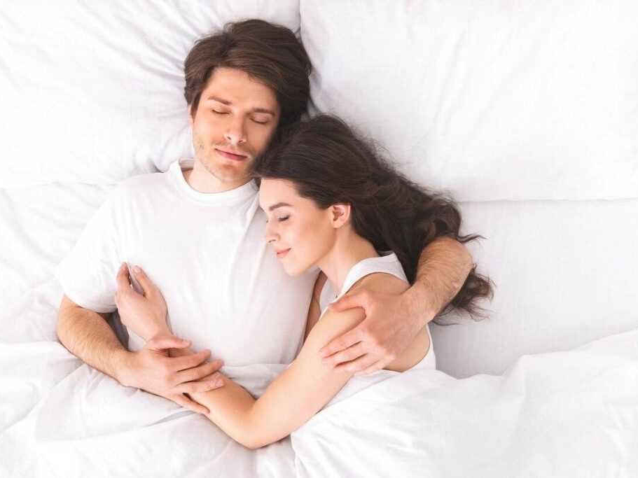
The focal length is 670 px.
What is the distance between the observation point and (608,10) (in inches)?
68.5

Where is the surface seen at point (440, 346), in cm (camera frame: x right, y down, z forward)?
(35, 31, 190)

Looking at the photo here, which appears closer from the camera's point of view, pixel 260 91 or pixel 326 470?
pixel 326 470

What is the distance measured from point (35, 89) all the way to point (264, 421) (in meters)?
1.19

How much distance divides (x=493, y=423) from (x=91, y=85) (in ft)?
4.71

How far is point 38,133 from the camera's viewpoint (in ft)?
6.50

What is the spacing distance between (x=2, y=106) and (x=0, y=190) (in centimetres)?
27

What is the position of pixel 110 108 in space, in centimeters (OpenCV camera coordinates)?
(-61, -38, 196)

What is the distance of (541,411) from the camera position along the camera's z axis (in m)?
1.58

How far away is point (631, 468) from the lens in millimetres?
1502

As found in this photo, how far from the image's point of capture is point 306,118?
1988 millimetres

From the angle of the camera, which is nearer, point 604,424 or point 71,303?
point 604,424

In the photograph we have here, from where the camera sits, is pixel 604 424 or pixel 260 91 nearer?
pixel 604 424

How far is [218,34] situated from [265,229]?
59 centimetres

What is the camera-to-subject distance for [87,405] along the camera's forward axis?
1.65 meters

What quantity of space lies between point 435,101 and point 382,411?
0.85 metres

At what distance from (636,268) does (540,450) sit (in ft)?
2.21

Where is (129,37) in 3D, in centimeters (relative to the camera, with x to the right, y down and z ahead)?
(-55, -58, 193)

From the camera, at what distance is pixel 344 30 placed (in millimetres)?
1855

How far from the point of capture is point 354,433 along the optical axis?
1522 mm

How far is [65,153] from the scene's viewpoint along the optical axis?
1997 mm
